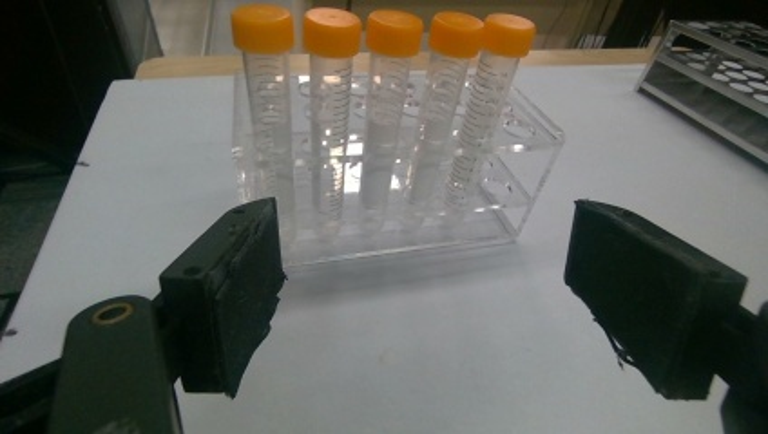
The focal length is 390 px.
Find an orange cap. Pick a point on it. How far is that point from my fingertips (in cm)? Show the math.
Where the fingertips would meet: at (418, 223), depth ≈ 11.2 cm
Orange cap: at (263, 22), depth ≈ 13.0 cm
Ahead = object depth − fingertip depth = 13.0 − 11.2 = 1.8 cm
Right of the fingertips ≈ -5.0 cm
Down from the fingertips ≈ -6.7 cm
Distance = √(ahead² + right² + down²) = √(1.8² + (-5.0)² + (-6.7)²) = 8.6 cm
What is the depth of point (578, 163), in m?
0.311
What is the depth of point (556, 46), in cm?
169.4
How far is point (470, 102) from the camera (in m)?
0.180
